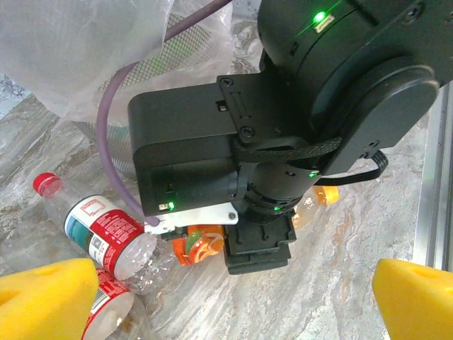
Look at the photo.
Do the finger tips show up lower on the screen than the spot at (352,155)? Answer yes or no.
yes
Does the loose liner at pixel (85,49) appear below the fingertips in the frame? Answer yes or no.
no
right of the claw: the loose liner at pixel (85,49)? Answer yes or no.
no
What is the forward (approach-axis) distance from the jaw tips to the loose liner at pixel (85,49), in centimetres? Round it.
14 centimetres
